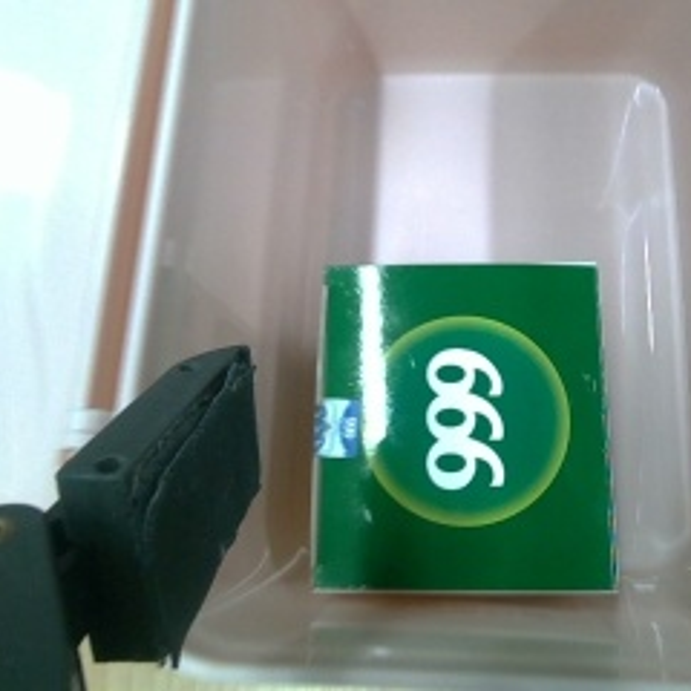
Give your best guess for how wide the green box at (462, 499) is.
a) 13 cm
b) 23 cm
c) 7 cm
c
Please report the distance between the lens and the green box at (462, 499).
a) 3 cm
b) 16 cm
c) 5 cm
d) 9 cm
b
